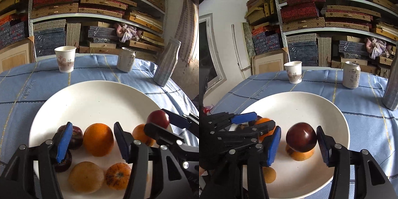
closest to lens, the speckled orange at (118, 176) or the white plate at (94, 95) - The speckled orange.
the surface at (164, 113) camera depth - 118 mm.
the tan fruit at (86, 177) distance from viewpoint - 76 mm.
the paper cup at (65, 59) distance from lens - 265 mm.
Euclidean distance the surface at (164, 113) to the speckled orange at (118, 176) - 109 mm.
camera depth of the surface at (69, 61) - 275 mm.
